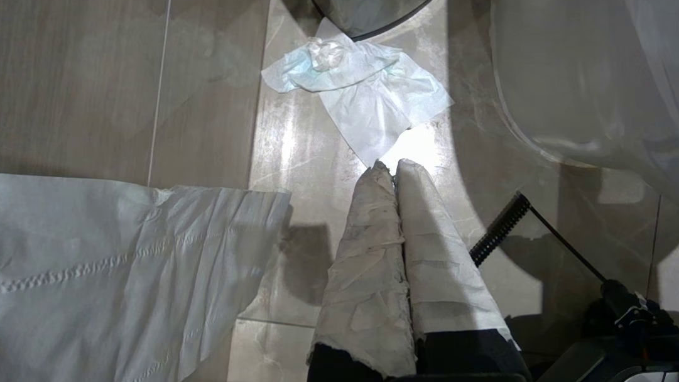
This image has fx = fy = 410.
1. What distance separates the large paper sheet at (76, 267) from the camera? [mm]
The camera is 107 millimetres from the large paper sheet at (76, 267).
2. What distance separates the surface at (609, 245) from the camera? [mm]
The camera is 596 millimetres from the surface at (609, 245).
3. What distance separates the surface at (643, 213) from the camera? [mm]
The camera is 596 millimetres from the surface at (643, 213).
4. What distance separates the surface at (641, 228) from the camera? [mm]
The camera is 595 millimetres from the surface at (641, 228).
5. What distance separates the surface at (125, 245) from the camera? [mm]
The camera is 127 millimetres from the surface at (125, 245).
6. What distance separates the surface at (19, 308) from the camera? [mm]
The camera is 92 millimetres from the surface at (19, 308).
